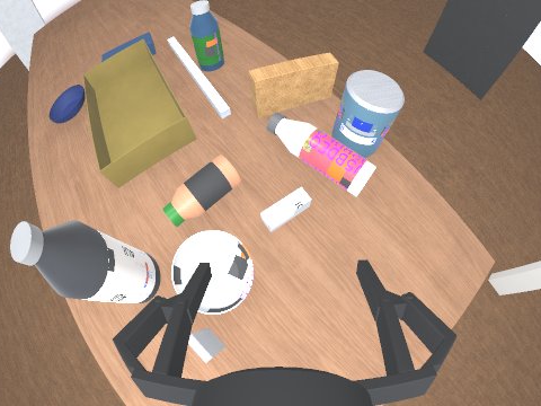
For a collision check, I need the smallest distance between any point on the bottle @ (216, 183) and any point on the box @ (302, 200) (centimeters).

5 cm.

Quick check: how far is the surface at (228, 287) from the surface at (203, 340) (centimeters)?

8 cm.

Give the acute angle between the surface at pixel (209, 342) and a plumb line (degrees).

0°.

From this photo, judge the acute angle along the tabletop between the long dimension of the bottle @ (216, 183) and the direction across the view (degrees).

42°.

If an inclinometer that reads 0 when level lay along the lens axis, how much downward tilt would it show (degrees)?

69°.

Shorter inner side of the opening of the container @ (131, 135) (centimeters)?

14 cm.

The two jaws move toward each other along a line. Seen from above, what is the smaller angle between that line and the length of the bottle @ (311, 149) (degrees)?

38°.

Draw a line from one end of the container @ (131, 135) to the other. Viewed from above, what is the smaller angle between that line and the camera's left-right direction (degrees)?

57°.

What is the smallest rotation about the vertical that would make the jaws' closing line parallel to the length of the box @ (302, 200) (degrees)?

34°.

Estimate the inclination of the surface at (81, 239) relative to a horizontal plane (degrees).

60°.

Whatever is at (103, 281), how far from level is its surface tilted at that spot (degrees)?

90°.

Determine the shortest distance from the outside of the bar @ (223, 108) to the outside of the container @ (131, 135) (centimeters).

5 cm.

